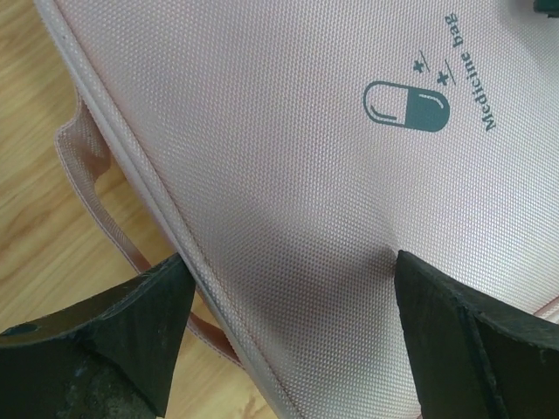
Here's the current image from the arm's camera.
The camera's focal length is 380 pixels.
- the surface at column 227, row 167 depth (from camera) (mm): 132
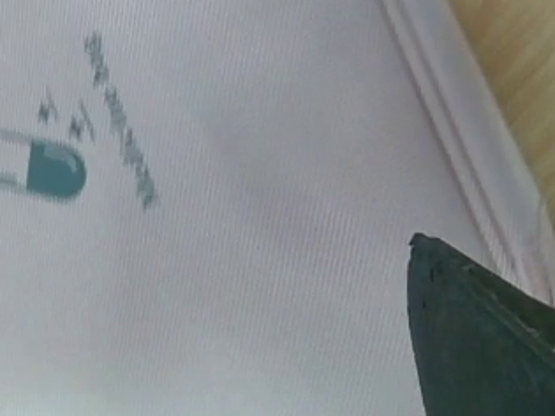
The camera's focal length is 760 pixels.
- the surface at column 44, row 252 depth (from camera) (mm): 229
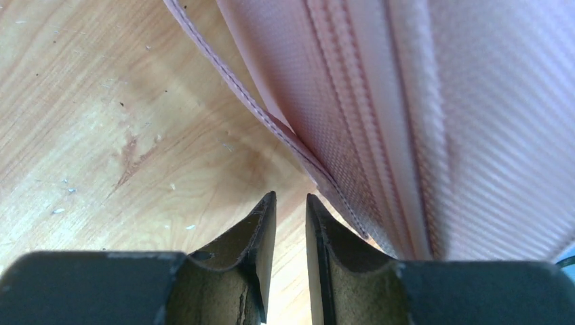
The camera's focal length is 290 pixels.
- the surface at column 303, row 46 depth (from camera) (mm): 90
